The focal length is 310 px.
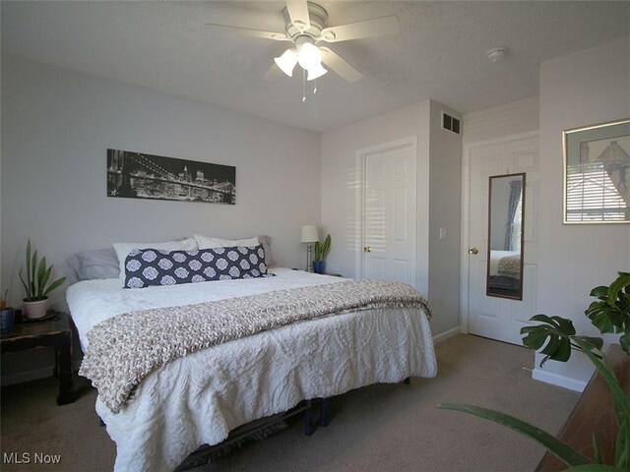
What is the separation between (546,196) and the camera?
2361 mm

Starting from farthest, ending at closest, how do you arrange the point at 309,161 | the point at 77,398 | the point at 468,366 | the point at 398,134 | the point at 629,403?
the point at 309,161
the point at 398,134
the point at 468,366
the point at 77,398
the point at 629,403

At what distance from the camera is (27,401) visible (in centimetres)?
210

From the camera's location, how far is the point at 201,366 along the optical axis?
123 centimetres

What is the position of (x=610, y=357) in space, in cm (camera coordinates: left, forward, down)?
(-145, 153, 60)

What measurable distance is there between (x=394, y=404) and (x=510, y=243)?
7.09ft

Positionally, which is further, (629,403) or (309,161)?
(309,161)

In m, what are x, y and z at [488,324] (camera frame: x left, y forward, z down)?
(-1.88, 3.38, 0.96)

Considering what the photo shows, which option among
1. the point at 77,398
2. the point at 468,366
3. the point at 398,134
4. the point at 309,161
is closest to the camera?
the point at 77,398

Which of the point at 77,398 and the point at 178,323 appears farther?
the point at 77,398

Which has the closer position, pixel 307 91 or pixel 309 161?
pixel 307 91

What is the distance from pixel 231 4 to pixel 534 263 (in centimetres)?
336

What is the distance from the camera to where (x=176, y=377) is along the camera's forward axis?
1.17 metres

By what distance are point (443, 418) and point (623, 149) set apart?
2.10 m

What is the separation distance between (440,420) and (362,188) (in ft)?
8.36

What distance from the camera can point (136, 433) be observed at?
3.51 ft

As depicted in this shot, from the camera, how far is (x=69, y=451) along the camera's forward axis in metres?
1.62

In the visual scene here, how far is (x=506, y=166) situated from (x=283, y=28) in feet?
8.48

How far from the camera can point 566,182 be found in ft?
7.43

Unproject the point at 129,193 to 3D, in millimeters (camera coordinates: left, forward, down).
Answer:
(1677, 2818, -387)

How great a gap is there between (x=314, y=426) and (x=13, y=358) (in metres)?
2.33

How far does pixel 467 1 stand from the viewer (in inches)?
69.2

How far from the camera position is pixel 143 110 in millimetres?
2871
